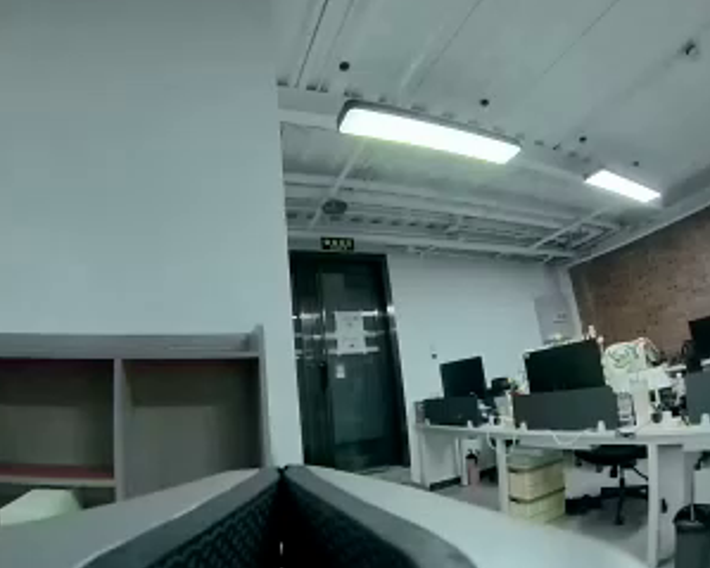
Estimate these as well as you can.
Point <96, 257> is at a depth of 2.1 ft.
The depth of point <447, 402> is 11.4 ft.
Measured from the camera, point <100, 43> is 2.7 ft away.
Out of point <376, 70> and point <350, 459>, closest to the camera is point <376, 70>.
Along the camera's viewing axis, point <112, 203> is 2.3 ft out.
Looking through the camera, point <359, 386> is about 12.3 ft away.
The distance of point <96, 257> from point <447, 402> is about 11.2 ft.
